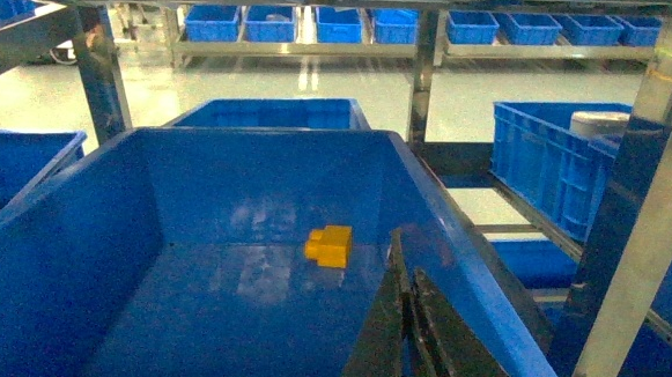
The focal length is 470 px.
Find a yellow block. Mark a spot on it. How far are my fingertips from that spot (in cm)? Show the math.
Where the fingertips would meet: at (402, 286), depth ≈ 10.0 cm
Yellow block: at (330, 245), depth ≈ 61.0 cm
Ahead = object depth - fingertip depth = 61.0 - 10.0 = 51.0 cm
Right of the fingertips ≈ -5.1 cm
Down from the fingertips ≈ 6.2 cm
Straight-line distance = sqrt(ahead^2 + right^2 + down^2) = sqrt(51.0^2 + (-5.1)^2 + 6.2^2) = 51.6 cm
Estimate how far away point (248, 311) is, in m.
0.528
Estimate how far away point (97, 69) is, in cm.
93.4
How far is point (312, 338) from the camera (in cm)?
49.1
